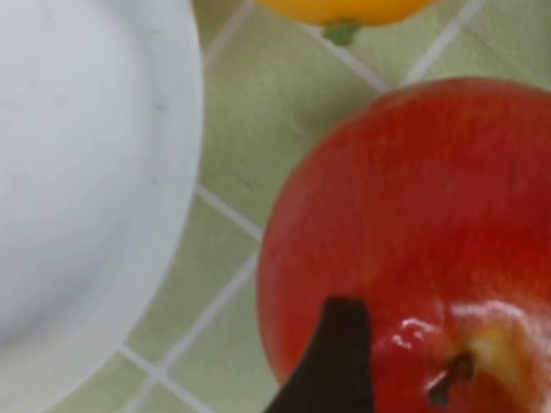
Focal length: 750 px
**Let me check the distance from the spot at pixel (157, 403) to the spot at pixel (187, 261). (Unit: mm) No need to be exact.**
roughly 42 mm

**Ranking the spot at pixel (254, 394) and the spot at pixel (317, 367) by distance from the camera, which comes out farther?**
the spot at pixel (254, 394)

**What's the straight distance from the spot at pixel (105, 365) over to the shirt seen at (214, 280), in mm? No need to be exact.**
no shirt in view

